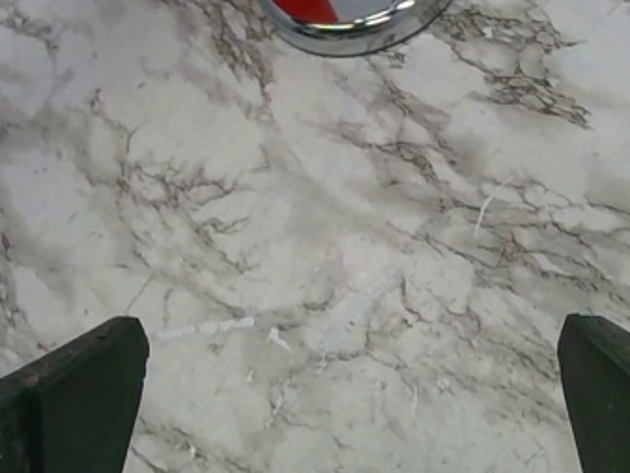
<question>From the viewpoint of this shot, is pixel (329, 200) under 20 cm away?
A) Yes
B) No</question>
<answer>B</answer>
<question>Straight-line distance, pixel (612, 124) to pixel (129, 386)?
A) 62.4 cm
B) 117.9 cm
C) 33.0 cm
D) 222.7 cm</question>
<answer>C</answer>
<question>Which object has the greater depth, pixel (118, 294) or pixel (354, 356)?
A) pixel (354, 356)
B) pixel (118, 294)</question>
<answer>B</answer>
